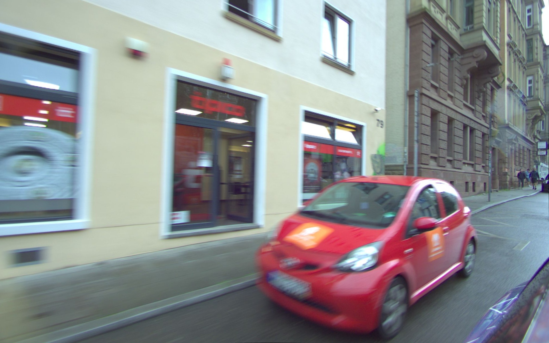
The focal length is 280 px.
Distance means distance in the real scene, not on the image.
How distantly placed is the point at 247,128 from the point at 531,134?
1352 inches

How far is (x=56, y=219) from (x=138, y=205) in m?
1.09

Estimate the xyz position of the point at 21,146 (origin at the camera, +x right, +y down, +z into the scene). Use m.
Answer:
(-3.33, -0.28, 3.79)

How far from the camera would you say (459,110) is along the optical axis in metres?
15.0

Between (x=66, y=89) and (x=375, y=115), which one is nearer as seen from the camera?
(x=66, y=89)

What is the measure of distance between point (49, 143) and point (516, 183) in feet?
101

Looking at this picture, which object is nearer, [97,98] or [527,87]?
[97,98]

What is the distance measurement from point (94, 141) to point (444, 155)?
46.4 feet

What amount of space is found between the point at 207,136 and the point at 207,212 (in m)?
4.49

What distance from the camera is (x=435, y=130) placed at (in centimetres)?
1346

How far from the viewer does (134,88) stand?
15.3 feet

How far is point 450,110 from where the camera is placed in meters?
14.0

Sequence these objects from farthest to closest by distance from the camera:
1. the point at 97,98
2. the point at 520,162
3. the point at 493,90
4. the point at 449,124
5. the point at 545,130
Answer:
the point at 545,130, the point at 520,162, the point at 493,90, the point at 449,124, the point at 97,98

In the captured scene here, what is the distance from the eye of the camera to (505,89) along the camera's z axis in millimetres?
22791

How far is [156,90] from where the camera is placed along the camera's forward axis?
4890 millimetres

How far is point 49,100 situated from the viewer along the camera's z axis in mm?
3993

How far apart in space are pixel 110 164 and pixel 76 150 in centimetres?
49

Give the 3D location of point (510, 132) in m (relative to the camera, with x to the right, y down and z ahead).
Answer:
(19.27, -2.77, 22.79)

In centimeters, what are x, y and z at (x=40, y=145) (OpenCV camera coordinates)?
(-320, -31, 393)

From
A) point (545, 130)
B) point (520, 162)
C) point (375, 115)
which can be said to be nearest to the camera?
point (375, 115)

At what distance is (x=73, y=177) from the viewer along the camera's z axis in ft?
13.7

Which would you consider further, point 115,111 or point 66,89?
point 115,111

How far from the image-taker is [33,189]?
3.88 m
